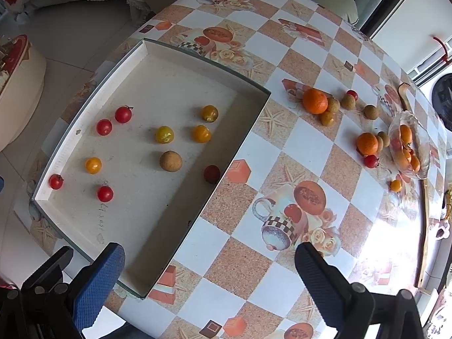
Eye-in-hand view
### Would the left-right distance between the small brown fruit @ (170,160) and the small orange fruit @ (314,99) start shrinking if the small brown fruit @ (170,160) rolled toward the left of the picture?
no

### To carry the small orange fruit @ (314,99) over to the red tomato @ (104,126), should the arm head toward the right side of the frame?
no

